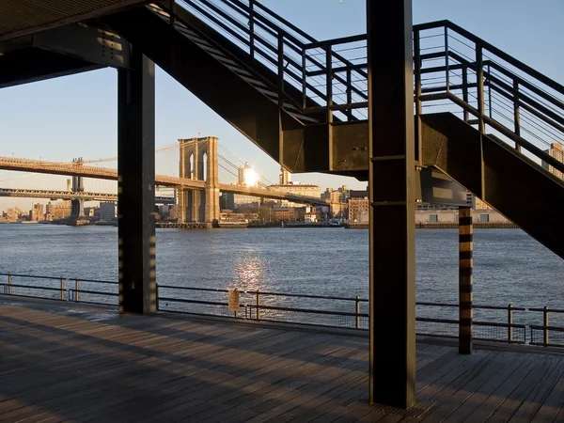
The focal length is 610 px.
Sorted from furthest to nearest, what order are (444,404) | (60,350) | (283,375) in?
(60,350) > (283,375) > (444,404)

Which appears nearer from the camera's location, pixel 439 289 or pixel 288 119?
pixel 288 119

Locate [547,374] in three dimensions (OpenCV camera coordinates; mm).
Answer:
(3657, 2246, 8359)

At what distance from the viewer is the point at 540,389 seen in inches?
301

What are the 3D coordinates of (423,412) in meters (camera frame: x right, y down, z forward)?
(1.60, 2.27, 6.87)

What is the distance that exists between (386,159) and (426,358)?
376 cm

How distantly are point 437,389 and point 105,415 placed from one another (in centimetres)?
406

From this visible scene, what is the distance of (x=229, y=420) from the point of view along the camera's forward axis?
21.6ft

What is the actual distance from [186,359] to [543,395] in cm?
512

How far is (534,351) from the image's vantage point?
386 inches

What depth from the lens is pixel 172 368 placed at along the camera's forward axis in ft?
29.2

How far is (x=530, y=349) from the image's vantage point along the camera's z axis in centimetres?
997

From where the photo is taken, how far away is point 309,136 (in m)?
8.50

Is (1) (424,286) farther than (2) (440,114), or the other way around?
(1) (424,286)

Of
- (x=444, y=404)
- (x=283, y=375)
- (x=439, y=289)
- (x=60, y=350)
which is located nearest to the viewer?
(x=444, y=404)

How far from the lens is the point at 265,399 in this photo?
7.38 meters

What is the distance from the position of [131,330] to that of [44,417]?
524cm

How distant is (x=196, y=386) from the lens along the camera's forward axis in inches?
313

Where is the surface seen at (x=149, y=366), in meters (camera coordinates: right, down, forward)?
(-1.97, 2.31, 9.07)

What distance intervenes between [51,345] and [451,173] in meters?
7.36

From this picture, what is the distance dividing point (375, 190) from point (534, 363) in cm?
402

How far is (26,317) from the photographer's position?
1358 centimetres

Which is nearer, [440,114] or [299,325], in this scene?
[440,114]
